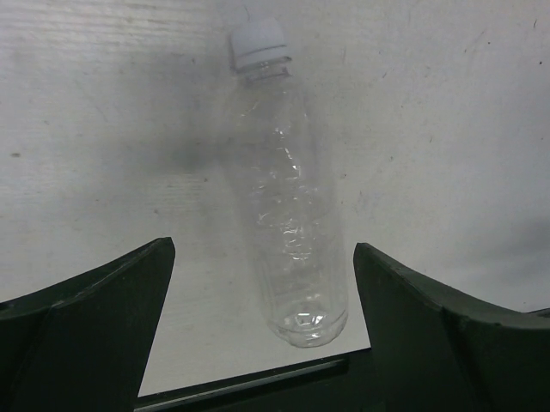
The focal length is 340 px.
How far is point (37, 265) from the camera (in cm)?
21.8
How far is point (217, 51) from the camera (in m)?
0.201
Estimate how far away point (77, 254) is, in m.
0.223
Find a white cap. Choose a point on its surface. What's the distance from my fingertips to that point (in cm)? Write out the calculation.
Where the fingertips would meet: at (261, 248), depth ≈ 14.9 cm
White cap: at (259, 42), depth ≈ 20.6 cm
Forward = object depth - fingertip depth = 20.6 - 14.9 = 5.7 cm
Right of the fingertips ≈ -0.4 cm
Down from the fingertips ≈ -12.0 cm
Straight-line distance = sqrt(forward^2 + right^2 + down^2) = sqrt(5.7^2 + (-0.4)^2 + (-12.0)^2) = 13.3 cm
